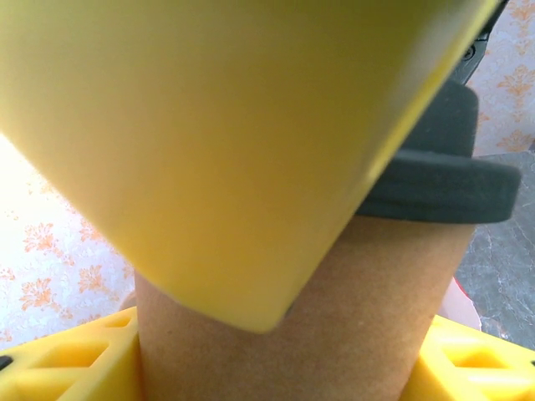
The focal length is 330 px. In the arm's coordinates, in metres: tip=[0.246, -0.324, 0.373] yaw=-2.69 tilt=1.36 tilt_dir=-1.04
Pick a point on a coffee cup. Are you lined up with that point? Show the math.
Coffee cup: at (334, 317)
Going straight down, the gripper lands: below the picture
Offset right in the picture ≈ 0.024 m
Offset up in the picture ≈ -0.025 m (as if seen from straight overhead; perspective puts the point's pixel above the landing spot)
Picture right, in the arm's axes = (cos(yaw), sin(yaw)) = (cos(-2.69), sin(-2.69)) = (-0.900, -0.436)
Picture up, in the arm's axes = (-sin(yaw), cos(yaw)) = (0.436, -0.900)
Move = offset right · picture right + offset up · picture up = 0.024 · (-0.900, -0.436) + (-0.025) · (0.436, -0.900) = (-0.033, 0.012) m
New position = tip + move = (0.246, -0.324) + (-0.033, 0.012) = (0.213, -0.312) m
Length of the move = √((-0.033)² + 0.012²) = 0.035 m
Lined up (within 0.02 m)? 0.035 ≥ 0.02, so no
